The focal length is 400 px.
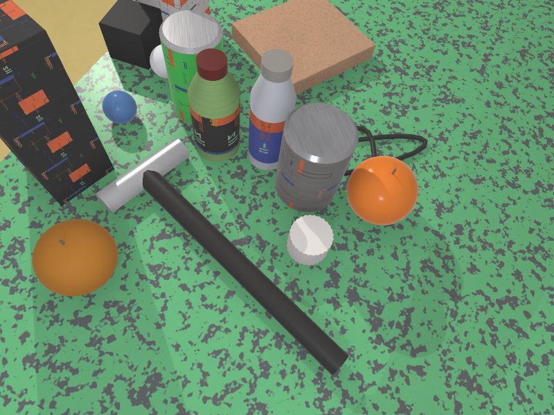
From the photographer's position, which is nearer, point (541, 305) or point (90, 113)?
point (541, 305)

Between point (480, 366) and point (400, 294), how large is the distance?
0.102 m

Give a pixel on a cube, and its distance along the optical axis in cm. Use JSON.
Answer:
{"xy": [131, 32], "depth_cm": 50.2}

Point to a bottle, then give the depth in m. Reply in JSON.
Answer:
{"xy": [215, 106], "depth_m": 0.408}

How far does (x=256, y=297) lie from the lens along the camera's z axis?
40.1 cm

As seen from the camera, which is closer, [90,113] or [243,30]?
[90,113]

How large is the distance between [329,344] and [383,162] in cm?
19.6

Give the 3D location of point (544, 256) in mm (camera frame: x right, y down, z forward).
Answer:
(314, 58, 472)

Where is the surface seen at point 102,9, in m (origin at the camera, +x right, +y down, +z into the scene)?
(-0.697, -0.794, 1.610)

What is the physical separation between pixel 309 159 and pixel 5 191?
34.3 centimetres

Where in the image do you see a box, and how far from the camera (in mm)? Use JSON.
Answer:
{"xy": [305, 39], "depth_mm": 568}

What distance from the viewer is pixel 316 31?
57.8 centimetres

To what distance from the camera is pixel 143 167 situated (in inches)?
17.69

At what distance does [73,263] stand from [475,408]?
0.400m

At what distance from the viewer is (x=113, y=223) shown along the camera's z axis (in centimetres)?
44.3

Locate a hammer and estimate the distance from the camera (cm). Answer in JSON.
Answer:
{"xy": [219, 248], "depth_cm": 41.4}

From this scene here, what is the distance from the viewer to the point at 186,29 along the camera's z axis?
42.0 centimetres

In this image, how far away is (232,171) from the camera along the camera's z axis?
1.601 feet

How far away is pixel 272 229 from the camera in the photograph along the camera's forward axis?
457 millimetres

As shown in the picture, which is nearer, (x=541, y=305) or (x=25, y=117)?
(x=25, y=117)

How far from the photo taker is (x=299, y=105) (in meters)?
0.545
